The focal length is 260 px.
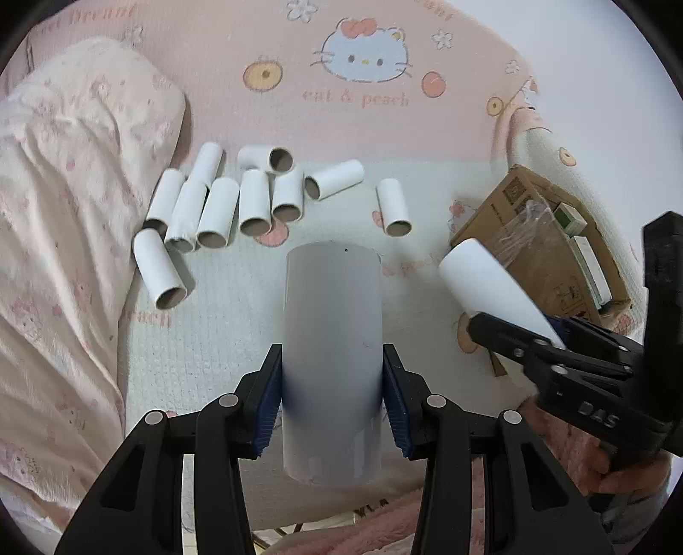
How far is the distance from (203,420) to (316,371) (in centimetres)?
4.5

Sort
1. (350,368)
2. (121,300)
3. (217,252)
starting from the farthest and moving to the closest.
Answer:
(217,252) → (121,300) → (350,368)

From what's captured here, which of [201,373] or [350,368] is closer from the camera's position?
[350,368]

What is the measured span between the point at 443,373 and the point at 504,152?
0.586 meters

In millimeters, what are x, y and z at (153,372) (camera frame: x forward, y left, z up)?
(230, 208, -99)

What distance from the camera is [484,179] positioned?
55.8 cm

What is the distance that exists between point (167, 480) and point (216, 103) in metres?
0.484

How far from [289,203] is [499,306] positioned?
287 mm

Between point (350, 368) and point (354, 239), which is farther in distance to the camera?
point (354, 239)

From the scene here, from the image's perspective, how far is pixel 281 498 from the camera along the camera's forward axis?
20.3 centimetres

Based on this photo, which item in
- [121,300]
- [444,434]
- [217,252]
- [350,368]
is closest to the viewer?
[444,434]

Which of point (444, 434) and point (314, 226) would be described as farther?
point (314, 226)

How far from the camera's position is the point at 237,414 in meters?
0.072

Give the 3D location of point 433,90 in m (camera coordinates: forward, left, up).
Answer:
(0.423, -0.205, 0.418)

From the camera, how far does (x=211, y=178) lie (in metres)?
0.343

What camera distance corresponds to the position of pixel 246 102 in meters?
0.348

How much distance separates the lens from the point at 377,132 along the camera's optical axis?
456 millimetres

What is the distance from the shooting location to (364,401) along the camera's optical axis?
9.4 centimetres

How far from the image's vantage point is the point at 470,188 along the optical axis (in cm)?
53.8

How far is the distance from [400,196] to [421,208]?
0.271ft

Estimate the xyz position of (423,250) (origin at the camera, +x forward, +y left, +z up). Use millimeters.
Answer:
(413, -140, 56)

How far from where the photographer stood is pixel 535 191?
245 mm

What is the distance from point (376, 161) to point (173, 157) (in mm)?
392
